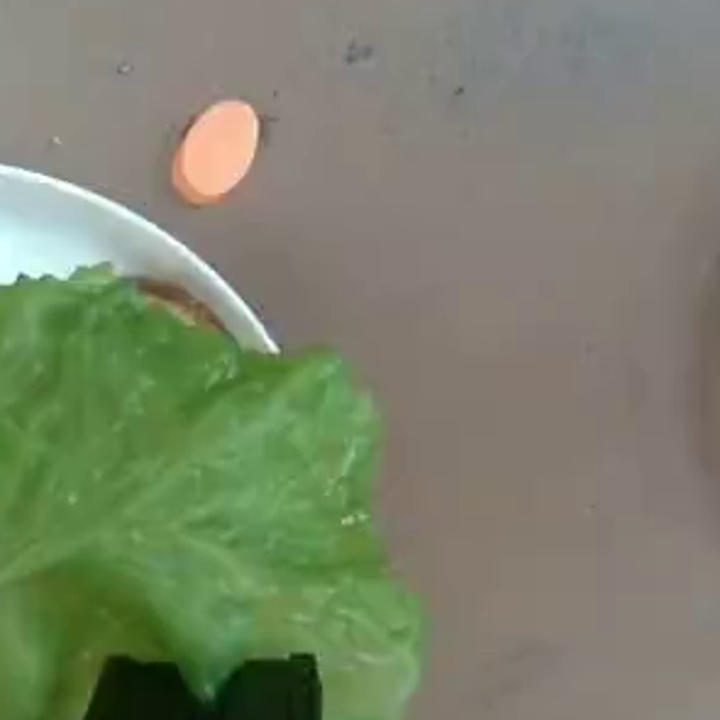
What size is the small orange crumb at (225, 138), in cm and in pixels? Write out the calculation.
Real size ≈ 2.8 cm
Endpoints: (185, 199), (247, 106)
Size in the image = √((247 − 185)² + (199 − 106)²) = 112 px
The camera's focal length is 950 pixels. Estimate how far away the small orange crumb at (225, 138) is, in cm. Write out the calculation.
Distance = focal length × real size ÷ size in the image = 950 × 2.8 ÷ 112 = 23.8 cm
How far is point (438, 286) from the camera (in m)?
0.262
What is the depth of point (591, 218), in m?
0.281
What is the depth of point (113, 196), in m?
0.222
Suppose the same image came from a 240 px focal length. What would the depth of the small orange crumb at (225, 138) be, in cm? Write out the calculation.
Distance = focal length × real size ÷ size in the image = 240 × 2.8 ÷ 112 = 6.0 cm
